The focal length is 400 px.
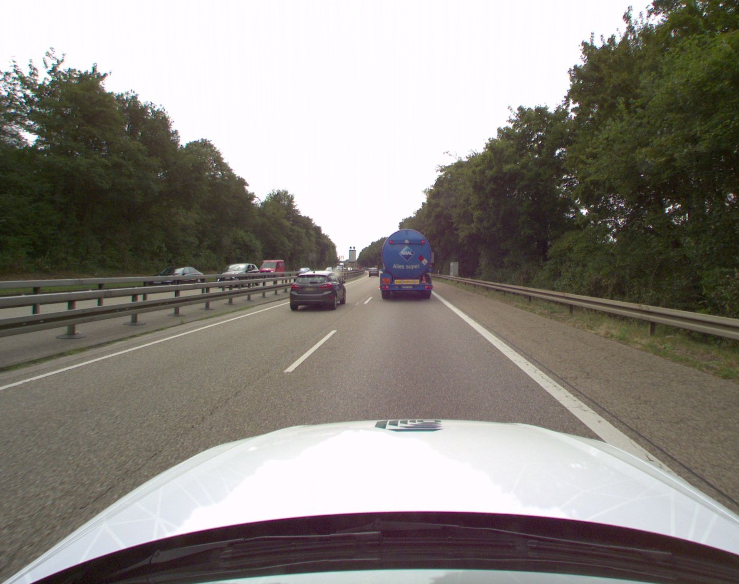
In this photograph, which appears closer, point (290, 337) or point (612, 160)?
point (290, 337)

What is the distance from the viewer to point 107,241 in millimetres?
37699

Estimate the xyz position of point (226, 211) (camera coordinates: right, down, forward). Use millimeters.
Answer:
(-19066, -10881, 56225)

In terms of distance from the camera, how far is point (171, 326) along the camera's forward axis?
1134 centimetres

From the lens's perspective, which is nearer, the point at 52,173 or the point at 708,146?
the point at 708,146

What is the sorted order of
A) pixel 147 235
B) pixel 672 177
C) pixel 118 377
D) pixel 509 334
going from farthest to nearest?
pixel 147 235, pixel 672 177, pixel 509 334, pixel 118 377

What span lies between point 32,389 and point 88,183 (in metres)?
32.2

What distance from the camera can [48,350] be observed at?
812cm

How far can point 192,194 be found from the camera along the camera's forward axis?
39.7 meters

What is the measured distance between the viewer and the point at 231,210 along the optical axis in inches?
2419

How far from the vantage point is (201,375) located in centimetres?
616

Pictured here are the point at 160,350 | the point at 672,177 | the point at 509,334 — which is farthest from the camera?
the point at 672,177

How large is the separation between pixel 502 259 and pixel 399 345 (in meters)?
26.3

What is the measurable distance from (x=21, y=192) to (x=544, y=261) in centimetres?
3554

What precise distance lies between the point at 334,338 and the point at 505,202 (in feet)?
63.7

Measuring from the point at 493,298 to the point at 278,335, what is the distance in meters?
12.8

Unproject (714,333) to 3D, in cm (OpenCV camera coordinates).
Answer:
(557, 66, 609)

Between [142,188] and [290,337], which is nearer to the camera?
[290,337]

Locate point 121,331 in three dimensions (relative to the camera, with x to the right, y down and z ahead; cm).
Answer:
(-586, 89, 1031)

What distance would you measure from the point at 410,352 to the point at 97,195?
3694cm

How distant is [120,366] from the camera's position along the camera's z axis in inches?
272

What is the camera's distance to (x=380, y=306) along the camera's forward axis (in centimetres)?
1668

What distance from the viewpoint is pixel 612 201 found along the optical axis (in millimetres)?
14741
